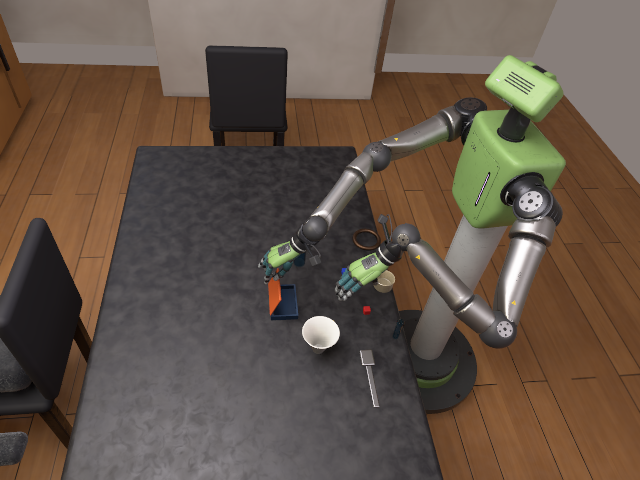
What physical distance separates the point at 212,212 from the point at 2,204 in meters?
1.72

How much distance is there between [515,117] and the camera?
1337 mm

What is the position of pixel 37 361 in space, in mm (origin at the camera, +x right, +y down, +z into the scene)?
(-867, 373, 1493)

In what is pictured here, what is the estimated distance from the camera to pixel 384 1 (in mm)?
3432

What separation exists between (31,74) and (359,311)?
3595mm

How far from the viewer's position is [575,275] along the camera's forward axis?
2866mm

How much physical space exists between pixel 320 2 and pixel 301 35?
26.5 centimetres

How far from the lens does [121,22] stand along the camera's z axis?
4.13m

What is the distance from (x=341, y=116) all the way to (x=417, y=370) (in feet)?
7.39

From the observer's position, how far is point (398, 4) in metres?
4.28

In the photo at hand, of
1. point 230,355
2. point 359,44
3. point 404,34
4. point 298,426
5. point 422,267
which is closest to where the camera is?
point 422,267

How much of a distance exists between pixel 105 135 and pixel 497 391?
2.95 meters

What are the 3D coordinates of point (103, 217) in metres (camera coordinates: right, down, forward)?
(-1.272, -0.132, 2.858)

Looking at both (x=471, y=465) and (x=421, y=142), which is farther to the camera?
(x=471, y=465)

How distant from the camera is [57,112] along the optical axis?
11.553ft

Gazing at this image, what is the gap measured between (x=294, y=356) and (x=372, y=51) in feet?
9.39

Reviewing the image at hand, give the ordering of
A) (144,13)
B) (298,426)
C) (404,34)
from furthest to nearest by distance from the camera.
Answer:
(404,34) → (144,13) → (298,426)

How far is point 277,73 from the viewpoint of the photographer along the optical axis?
2580 mm

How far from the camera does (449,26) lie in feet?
14.71

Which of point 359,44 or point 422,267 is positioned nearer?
point 422,267

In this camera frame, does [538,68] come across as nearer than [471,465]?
Yes

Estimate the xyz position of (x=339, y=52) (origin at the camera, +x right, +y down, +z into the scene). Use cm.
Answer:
(14.7, -141.5, 367.2)

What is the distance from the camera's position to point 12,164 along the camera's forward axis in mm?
3103
